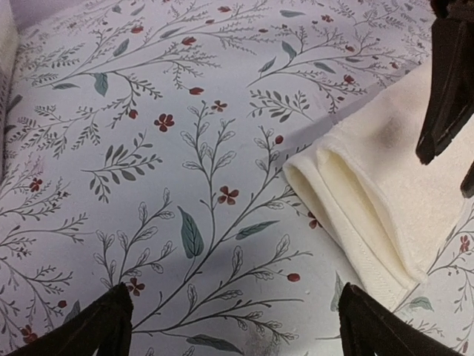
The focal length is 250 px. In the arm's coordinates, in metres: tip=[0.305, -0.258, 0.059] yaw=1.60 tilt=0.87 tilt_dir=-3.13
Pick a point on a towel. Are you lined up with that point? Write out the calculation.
Towel: at (390, 208)
Where the gripper would land if it went straight down: (233, 295)
Error right in the picture ~ 0.101 m
Error up in the picture ~ 0.047 m
Picture right, in the arm's axes = (cos(yaw), sin(yaw)) = (cos(1.60), sin(1.60)) = (-0.029, 1.000)
Picture up, in the arm's axes = (-sin(yaw), cos(yaw)) = (-1.000, -0.029)
Move = error right * picture right + error up * picture up = 0.101 * (-0.029, 1.000) + 0.047 * (-1.000, -0.029) = (-0.050, 0.100) m
New position = tip + move = (0.305, -0.258) + (-0.050, 0.100) = (0.255, -0.158) m
Length of the move = sqrt((-0.050)**2 + 0.100**2) = 0.112 m
Lined up (within 0.02 m)? 0.112 >= 0.02, so no
